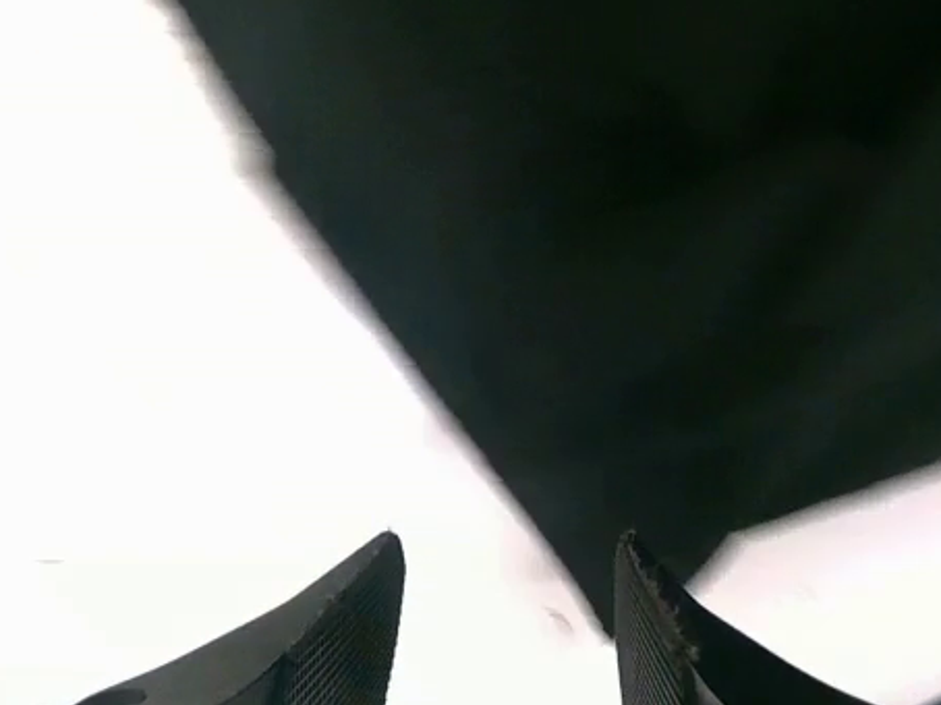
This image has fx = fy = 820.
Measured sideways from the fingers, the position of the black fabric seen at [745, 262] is 0.05 m to the right.
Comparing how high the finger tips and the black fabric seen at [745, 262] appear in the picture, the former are lower.
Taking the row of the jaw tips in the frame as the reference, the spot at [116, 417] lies above it.
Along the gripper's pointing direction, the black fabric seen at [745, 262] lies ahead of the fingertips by 0.07 m.
